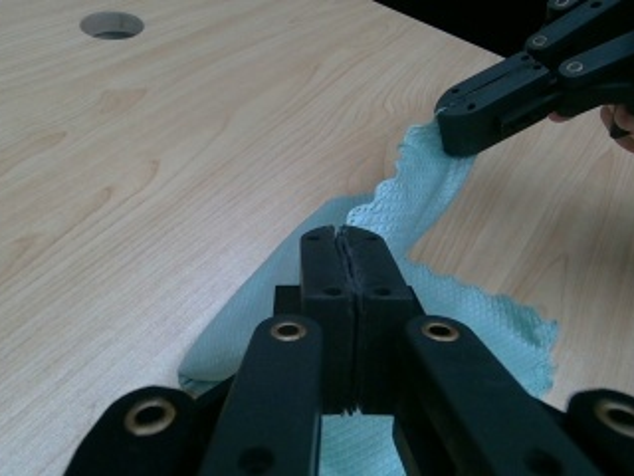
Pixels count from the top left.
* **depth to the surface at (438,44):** 43.1 centimeters
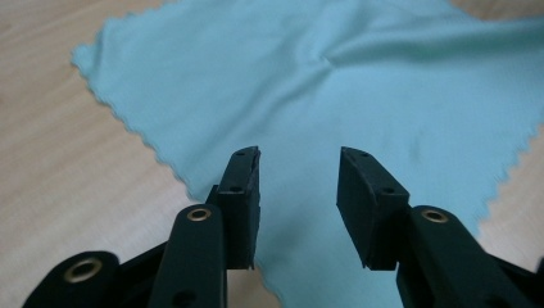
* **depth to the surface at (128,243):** 12.8 centimeters
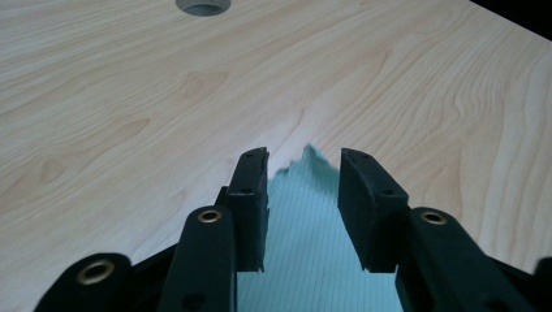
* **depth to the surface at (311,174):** 17.2 centimeters
